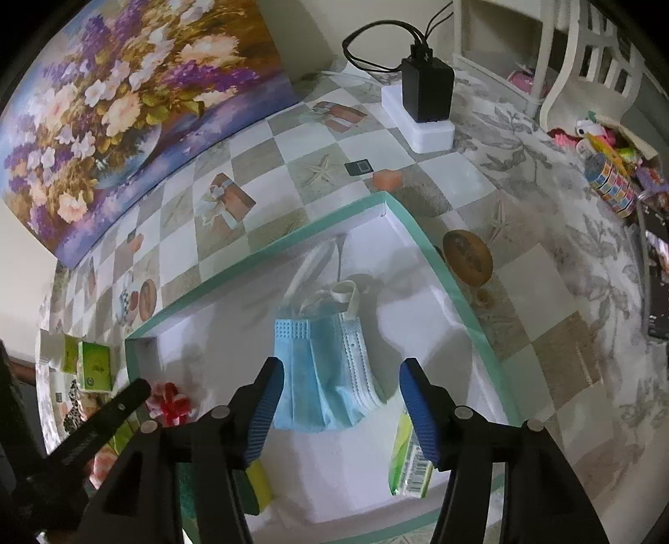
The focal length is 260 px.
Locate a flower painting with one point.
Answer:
[126, 105]

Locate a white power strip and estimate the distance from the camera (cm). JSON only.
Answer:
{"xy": [430, 137], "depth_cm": 21.6}

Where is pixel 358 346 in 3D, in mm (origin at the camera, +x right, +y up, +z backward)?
(13, -34, -169)

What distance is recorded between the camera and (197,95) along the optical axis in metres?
0.24

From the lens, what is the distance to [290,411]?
15.2cm

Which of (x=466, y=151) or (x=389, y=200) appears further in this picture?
(x=466, y=151)

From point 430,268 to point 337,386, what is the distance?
111mm

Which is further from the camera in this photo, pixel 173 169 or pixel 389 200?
pixel 173 169

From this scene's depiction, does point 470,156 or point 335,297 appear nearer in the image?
point 335,297

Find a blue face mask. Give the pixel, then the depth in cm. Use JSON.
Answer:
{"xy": [322, 377], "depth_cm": 15.7}

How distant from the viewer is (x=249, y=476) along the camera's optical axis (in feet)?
0.48

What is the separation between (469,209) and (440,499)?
0.806 feet

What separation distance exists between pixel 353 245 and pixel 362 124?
0.17 m

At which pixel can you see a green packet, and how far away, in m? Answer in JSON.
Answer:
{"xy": [408, 456], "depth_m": 0.114}

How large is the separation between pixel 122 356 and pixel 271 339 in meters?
0.23

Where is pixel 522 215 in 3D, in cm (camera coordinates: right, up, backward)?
(17.4, 7.5, -19.0)

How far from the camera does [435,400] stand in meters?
0.08

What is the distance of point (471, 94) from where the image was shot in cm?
25.9

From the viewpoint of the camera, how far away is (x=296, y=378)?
6.12 inches

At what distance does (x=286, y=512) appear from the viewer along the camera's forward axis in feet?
0.50

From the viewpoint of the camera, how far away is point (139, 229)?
290 mm
